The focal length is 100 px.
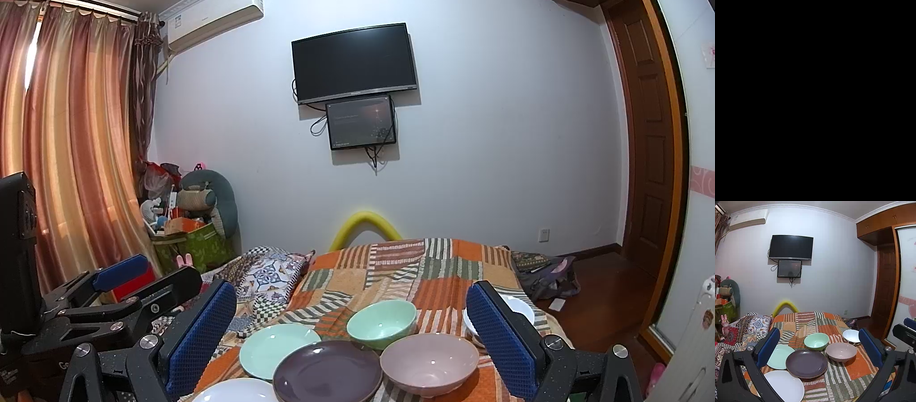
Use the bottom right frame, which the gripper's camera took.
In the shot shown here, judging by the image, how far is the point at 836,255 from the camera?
1677 millimetres

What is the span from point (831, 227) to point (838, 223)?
0.848 feet

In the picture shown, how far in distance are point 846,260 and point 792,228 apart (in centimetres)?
124.0

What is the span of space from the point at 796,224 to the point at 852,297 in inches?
76.19

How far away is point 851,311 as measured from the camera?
2.124m

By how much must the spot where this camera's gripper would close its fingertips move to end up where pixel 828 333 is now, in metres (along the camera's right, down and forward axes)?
(0.088, 0.203, 0.533)

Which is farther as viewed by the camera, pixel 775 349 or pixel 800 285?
pixel 800 285

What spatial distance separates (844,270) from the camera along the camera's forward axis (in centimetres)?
180.8

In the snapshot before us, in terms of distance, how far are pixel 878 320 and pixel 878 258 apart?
160.8 cm

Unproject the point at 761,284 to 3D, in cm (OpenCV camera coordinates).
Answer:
(-91.9, -28.0, 141.9)

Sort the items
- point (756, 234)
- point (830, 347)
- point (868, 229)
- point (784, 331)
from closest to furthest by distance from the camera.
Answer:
point (830, 347), point (784, 331), point (756, 234), point (868, 229)

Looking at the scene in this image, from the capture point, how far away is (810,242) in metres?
1.414

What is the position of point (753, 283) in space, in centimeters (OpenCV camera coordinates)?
(-107.8, -30.8, 136.0)

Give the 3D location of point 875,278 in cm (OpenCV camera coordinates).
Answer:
(155.9, -60.1, 206.9)

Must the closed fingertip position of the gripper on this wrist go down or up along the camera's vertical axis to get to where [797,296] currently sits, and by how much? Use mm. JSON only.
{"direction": "up", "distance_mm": 117}

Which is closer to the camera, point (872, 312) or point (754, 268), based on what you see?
point (754, 268)

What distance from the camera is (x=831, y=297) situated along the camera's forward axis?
186.4 cm

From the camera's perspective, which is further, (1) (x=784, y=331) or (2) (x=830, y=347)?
(1) (x=784, y=331)

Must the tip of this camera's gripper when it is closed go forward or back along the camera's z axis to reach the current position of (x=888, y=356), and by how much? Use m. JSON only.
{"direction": "back", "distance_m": 0.080}

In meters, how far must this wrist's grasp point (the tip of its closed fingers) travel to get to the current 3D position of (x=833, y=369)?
0.348

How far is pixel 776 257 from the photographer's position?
4.313 feet

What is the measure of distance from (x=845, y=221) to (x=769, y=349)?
8.149 ft

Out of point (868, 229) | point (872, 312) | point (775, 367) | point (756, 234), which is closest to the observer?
point (775, 367)

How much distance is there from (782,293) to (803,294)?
374mm

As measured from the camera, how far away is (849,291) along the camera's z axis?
1.971m

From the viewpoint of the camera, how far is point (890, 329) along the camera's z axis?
114.9 cm

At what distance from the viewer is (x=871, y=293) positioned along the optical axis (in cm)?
221.5
